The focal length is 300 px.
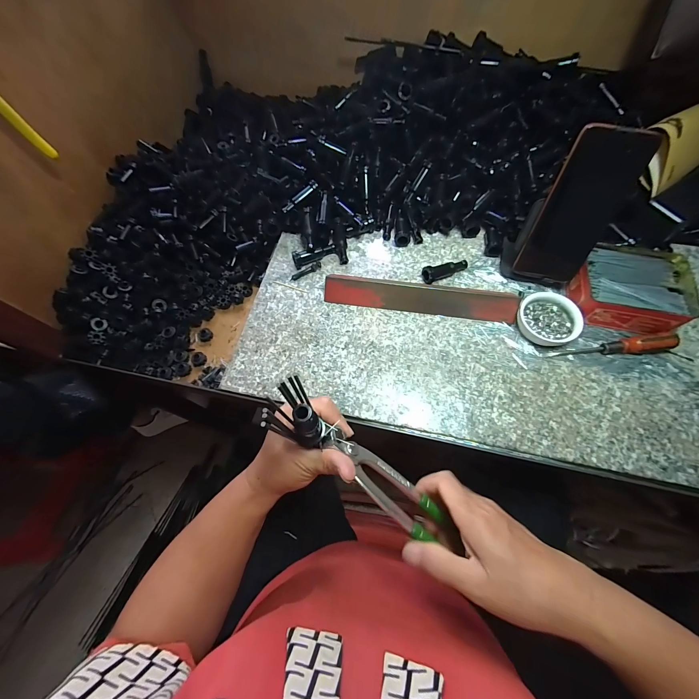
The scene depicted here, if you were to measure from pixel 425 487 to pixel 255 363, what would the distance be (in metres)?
0.255

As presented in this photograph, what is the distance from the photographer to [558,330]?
389 millimetres

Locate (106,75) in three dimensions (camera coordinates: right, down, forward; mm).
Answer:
(-347, -390, 430)

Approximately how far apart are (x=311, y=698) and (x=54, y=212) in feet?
1.900

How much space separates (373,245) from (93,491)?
126.6 cm

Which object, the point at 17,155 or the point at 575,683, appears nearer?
the point at 575,683

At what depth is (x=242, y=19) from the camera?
1.778ft

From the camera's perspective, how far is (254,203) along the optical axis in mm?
471

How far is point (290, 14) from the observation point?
52.5cm

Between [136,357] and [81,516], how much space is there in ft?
3.524

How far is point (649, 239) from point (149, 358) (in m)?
0.730

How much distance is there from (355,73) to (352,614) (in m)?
0.797

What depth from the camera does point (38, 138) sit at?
342mm

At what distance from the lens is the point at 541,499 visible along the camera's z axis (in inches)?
27.71

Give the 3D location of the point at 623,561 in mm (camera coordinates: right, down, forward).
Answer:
(626, 484, 689)

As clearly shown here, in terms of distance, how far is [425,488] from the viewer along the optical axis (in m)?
0.275

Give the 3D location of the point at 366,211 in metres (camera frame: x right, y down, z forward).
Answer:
(0.027, -0.221, 0.483)

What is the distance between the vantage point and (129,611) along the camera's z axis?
0.900 feet

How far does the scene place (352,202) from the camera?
479 millimetres

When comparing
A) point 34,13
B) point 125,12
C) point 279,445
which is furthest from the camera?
point 125,12

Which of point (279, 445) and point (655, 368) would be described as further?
point (655, 368)

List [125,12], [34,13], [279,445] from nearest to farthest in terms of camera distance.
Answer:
1. [279,445]
2. [34,13]
3. [125,12]

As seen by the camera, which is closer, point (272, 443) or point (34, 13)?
point (272, 443)
